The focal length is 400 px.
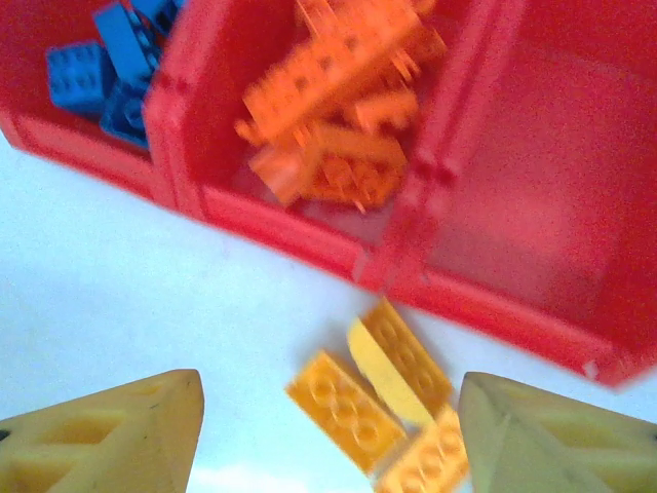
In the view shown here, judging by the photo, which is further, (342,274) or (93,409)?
(342,274)

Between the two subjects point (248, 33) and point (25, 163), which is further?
point (25, 163)

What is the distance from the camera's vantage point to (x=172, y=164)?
0.650 feet

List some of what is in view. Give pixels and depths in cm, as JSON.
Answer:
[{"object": "red tray", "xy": [277, 231], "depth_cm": 21.0}]

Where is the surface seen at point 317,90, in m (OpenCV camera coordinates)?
(-0.004, -0.079, 0.205)

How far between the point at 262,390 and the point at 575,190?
0.216 meters

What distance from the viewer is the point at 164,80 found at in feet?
0.591

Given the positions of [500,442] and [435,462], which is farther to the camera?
[435,462]

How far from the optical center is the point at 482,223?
0.231m

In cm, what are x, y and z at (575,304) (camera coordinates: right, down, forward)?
(13.8, 3.2, 22.2)

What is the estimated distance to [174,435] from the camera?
7.9cm

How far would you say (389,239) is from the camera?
17.9cm

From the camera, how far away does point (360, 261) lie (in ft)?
0.655

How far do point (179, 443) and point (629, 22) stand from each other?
26.5 centimetres

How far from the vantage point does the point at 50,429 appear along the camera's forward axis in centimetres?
6.6

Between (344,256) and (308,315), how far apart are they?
57mm

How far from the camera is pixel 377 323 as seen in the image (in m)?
0.213

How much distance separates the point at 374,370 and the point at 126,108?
0.646 feet
